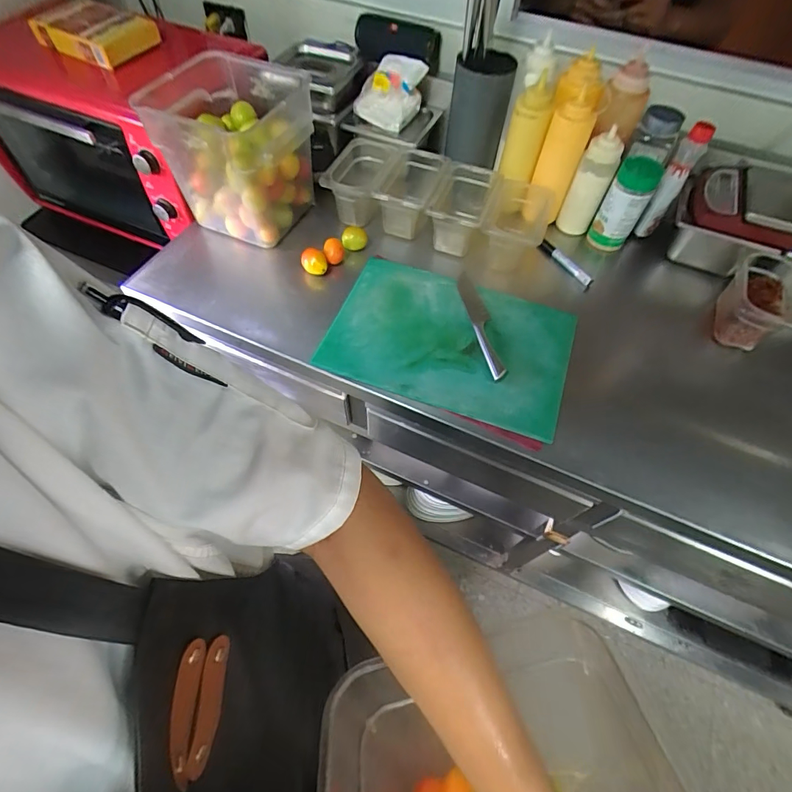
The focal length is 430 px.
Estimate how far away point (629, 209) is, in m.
0.774
